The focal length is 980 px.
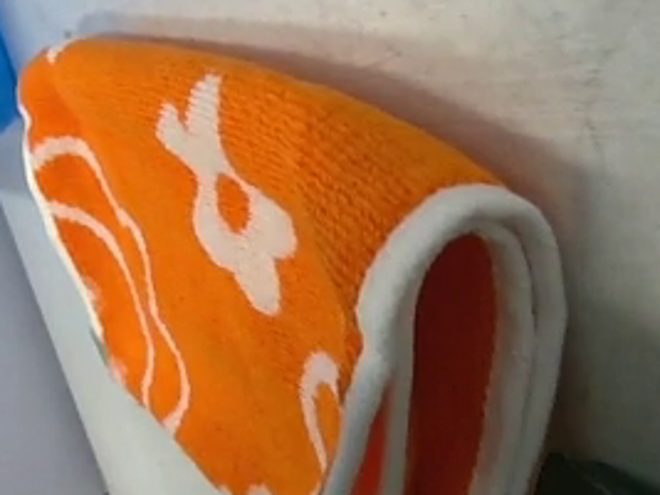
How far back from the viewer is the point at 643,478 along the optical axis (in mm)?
135

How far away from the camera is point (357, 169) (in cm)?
15.1

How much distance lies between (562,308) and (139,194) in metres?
0.136

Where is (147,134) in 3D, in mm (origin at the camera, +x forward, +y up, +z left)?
(224, 25, 42)

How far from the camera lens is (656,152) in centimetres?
11.3

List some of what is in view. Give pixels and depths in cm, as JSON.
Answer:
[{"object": "orange towel", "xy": [226, 283], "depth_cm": 21.4}]

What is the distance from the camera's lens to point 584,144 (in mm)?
124

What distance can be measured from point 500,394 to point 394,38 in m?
0.058

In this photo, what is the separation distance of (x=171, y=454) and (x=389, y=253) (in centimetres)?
35.6

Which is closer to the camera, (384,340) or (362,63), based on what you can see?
(384,340)

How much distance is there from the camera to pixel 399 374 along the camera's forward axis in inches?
5.00

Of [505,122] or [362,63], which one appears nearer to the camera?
[505,122]

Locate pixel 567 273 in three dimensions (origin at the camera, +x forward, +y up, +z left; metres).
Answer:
(0.135, -0.004, -0.032)

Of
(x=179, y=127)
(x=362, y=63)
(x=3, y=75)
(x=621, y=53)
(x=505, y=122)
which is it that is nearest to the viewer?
(x=621, y=53)

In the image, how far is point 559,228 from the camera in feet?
0.438

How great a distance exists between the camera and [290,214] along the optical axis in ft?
0.565

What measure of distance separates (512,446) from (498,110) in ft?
0.153

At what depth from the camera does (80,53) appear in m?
0.261
